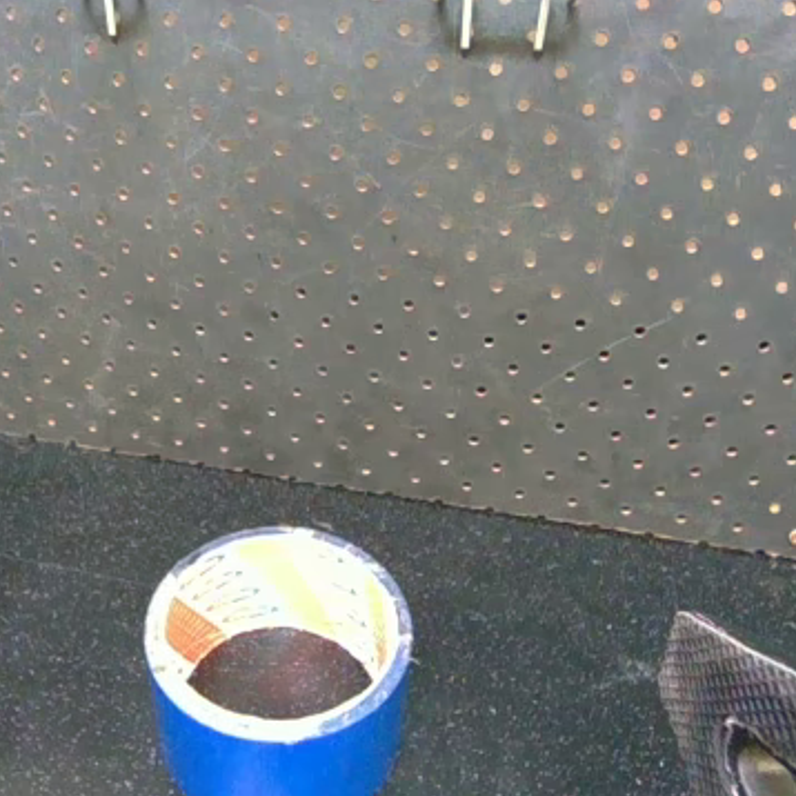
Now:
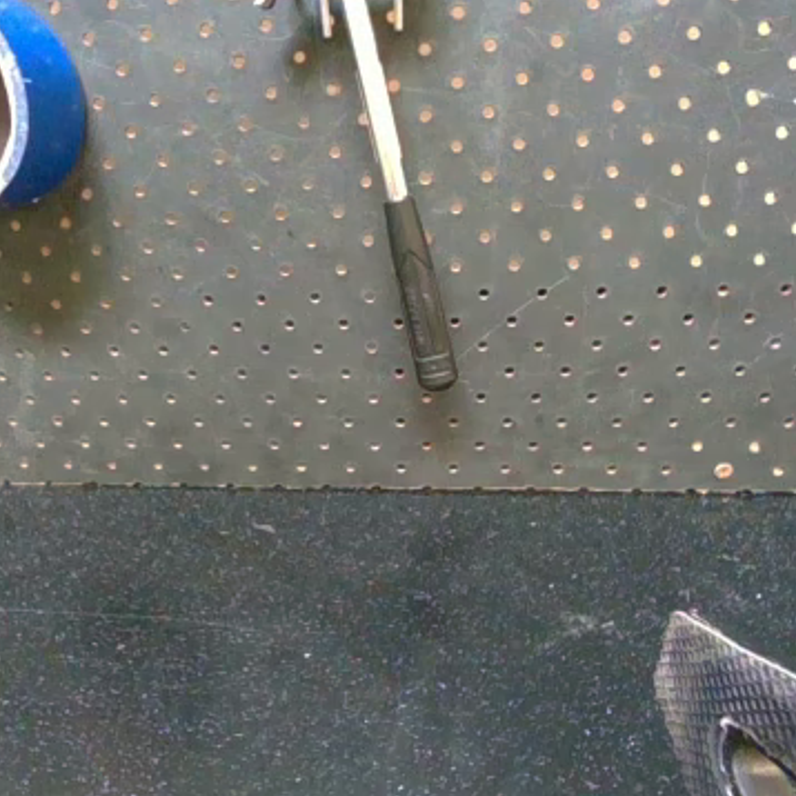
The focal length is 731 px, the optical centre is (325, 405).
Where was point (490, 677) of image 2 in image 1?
[541, 709]
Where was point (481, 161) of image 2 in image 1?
[599, 191]
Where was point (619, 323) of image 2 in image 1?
[714, 372]
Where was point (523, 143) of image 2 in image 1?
[645, 178]
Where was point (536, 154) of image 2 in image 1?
[657, 191]
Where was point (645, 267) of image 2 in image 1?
[751, 320]
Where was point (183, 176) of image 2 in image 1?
[296, 168]
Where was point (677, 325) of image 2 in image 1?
[774, 383]
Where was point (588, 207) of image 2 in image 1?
[701, 252]
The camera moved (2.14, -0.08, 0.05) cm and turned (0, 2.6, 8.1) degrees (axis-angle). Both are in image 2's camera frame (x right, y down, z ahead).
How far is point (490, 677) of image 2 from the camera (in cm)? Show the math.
Match in image 1: (541, 709)
Lens distortion: small
Without the rotation = (541, 709) rotated by (0, -2.6, -8.1) degrees = (545, 674)
Disparity in x = 545 - 490 = 55 px
Pixels from centre = 545 - 325 = 220 px
Depth = (focal length × move right - pixels from centre × move ahead) / disparity = (731 × 2.14 - 220 × 0.05) / 55 = (1564.34 - 11) / 55 = 1553.34 / 55 = 28.2 cm
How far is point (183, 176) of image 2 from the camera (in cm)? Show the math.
Match in image 1: (296, 168)
Lens distortion: small
Without the rotation = (296, 168) rotated by (0, -2.6, -8.1) degrees = (230, 176)
Disparity in x = 230 - 183 = 47 px
Pixels from centre = 230 - 325 = -95 px
Depth = (focal length × move right - pixels from centre × move ahead) / disparity = (731 × 2.14 - (-95) × 0.05) / 47 = (1564.34 - (-4.75)) / 47 = 1569.09 / 47 = 33.4 cm
